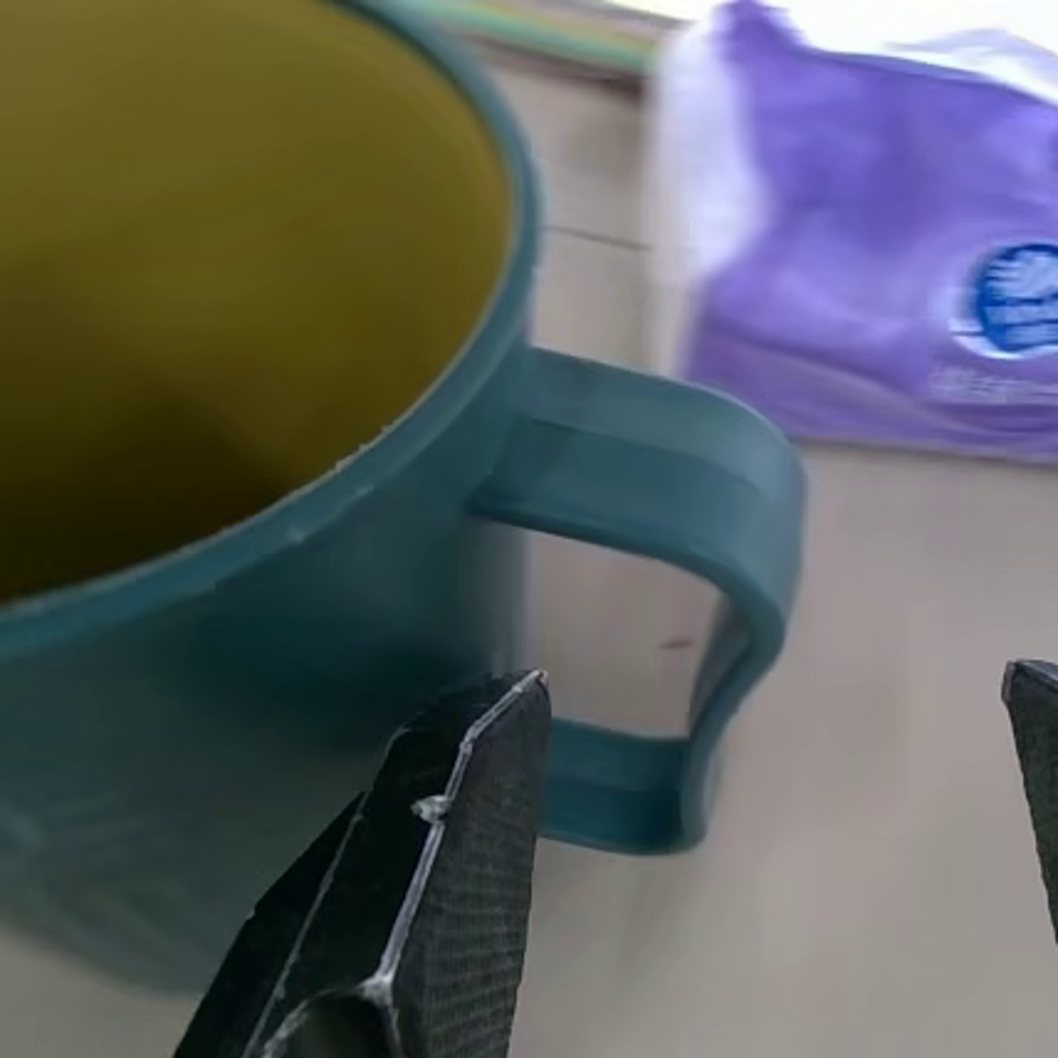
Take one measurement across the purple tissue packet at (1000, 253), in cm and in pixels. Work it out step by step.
True size ≈ 6.2 cm
Opposite edges: (939, 447), (1049, 103)
Apparent size = sqrt((1049 - 939)^2 + (447 - 103)^2) = 361 px
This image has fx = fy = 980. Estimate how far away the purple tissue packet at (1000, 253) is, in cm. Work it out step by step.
Depth = focal length * true size / apparent size = 980 * 6.2 / 361 = 16.8 cm
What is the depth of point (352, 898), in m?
0.063
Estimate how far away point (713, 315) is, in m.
0.170
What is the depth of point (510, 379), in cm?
7.9
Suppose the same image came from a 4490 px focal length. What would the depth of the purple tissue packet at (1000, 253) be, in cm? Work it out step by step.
Depth = focal length * true size / apparent size = 4490 * 6.2 / 361 = 77.1 cm
